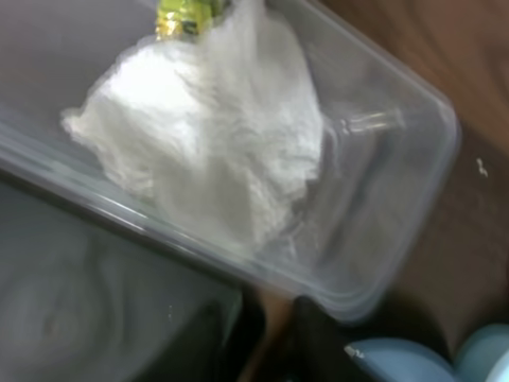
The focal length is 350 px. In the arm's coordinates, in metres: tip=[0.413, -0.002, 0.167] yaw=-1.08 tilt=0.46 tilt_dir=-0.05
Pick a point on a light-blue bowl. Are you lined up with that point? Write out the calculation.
Light-blue bowl: at (508, 353)
Going straight down, the gripper lands at: (204, 238)
Gap right in the image ~ 0.259 m
Gap up in the image ~ -0.114 m
Image right, in the arm's axes = (cos(yaw), sin(yaw)) = (cos(-1.08), sin(-1.08)) = (0.471, -0.882)
Image up, in the arm's axes = (-sin(yaw), cos(yaw)) = (0.882, 0.471)
Move = gap right * image right + gap up * image up = 0.259 * (0.471, -0.882) + (-0.114) * (0.882, 0.471) = (0.021, -0.282) m
Target = tip + move = (0.413, -0.002) + (0.021, -0.282) = (0.434, -0.284) m
Distance to move = sqrt(0.021**2 + (-0.282)**2) = 0.283 m
Lined up (within 0.02 m)? 0.283 >= 0.02, so no
